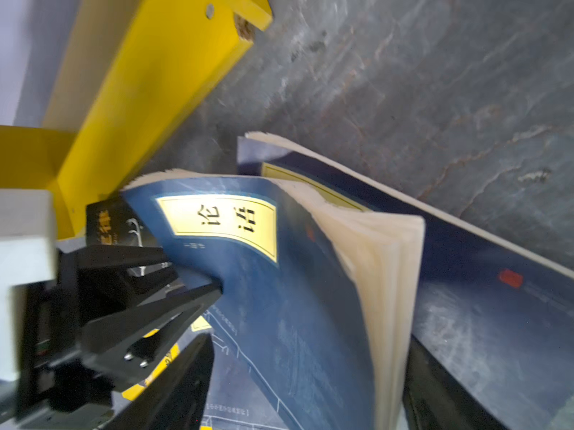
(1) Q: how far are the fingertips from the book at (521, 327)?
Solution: 4.0 inches
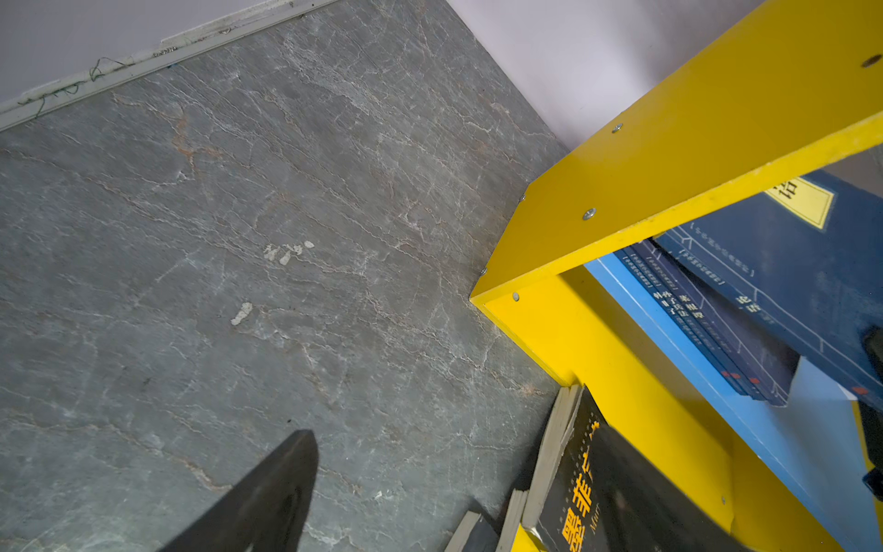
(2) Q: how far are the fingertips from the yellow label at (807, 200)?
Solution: 13.4 inches
